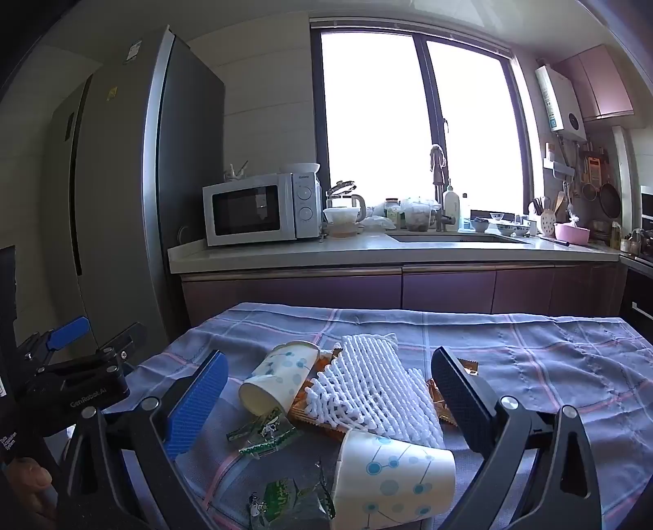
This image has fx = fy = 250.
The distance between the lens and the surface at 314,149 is 115.1cm.
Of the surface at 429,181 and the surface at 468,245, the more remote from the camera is the surface at 429,181.
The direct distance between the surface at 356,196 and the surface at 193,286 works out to 79.8cm.
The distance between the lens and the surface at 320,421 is 16.0cm.
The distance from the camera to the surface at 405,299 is 73.3cm.
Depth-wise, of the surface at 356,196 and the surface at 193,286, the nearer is the surface at 193,286.
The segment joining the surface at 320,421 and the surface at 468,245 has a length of 76.8cm.
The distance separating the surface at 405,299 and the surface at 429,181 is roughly 89.3cm.
